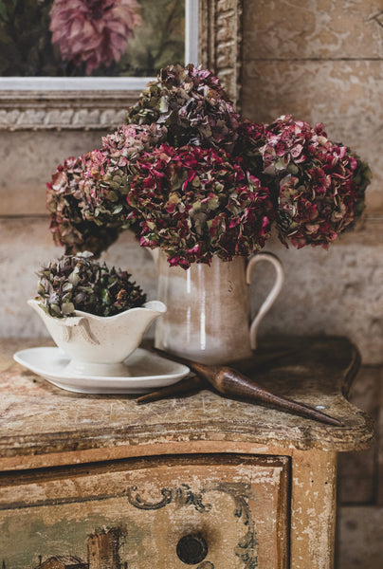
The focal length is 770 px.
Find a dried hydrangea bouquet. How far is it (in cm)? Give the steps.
Pixel: (207, 202)
Edge pixels: (47, 202), (363, 202)
Apparent size = 363 − 47 = 316 px
True size ≈ 38.4 cm
Distance = focal length × true size / apparent size = 770 × 38.4 / 316 = 93.6 cm
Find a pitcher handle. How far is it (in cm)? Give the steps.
Pixel: (270, 294)
Edge pixels: (254, 349), (270, 253)
Apparent size = √((270 − 254)² + (349 − 253)²) = 97 px
True size ≈ 13.4 cm
Distance = focal length × true size / apparent size = 770 × 13.4 / 97 = 106.4 cm
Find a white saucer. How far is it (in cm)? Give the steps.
Pixel: (133, 383)
Edge pixels: (13, 357), (184, 376)
Apparent size = √((184 − 13)² + (376 − 357)²) = 172 px
True size ≈ 21.8 cm
Distance = focal length × true size / apparent size = 770 × 21.8 / 172 = 97.6 cm
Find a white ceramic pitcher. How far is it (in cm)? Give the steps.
Pixel: (210, 307)
Edge pixels: (155, 334), (282, 274)
Apparent size = √((282 − 155)² + (334 − 274)²) = 140 px
True size ≈ 18.7 cm
Distance = focal length × true size / apparent size = 770 × 18.7 / 140 = 102.8 cm
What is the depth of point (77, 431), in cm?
84.2
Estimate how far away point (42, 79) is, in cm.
119.6
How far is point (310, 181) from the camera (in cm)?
92.4
